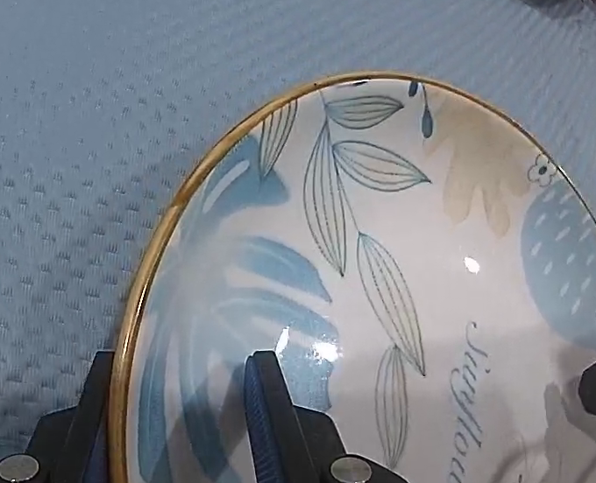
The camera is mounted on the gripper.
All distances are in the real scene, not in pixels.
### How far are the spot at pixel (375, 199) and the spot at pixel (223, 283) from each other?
58 millimeters.

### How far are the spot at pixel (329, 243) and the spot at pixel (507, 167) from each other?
79 millimeters.

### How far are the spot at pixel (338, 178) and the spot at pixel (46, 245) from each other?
82 millimeters.

